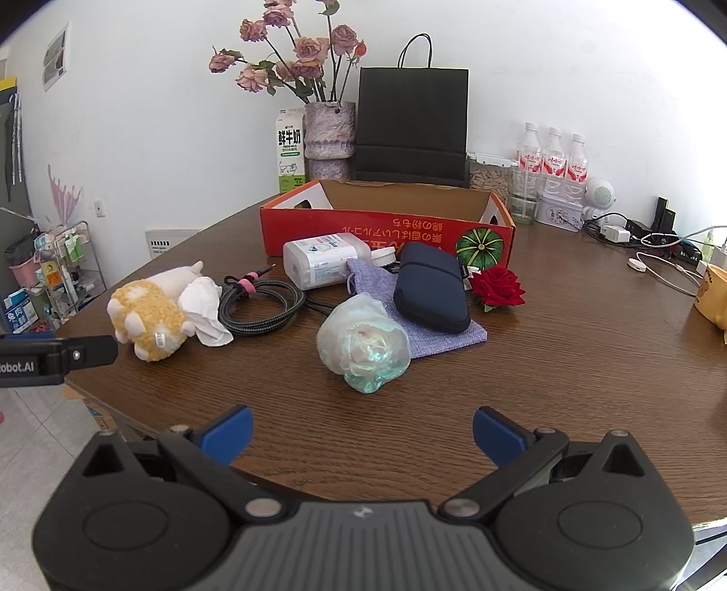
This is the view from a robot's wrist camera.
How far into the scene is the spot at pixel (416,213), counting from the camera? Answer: ~59.2 centimetres
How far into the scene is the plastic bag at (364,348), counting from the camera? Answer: ~21.8 centimetres
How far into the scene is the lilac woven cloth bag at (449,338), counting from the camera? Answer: ~28.7 centimetres
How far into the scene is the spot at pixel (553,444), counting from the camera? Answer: ~7.6 centimetres
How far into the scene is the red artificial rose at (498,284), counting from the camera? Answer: ~32.4 centimetres
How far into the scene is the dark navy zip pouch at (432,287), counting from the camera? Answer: ~30.3 centimetres
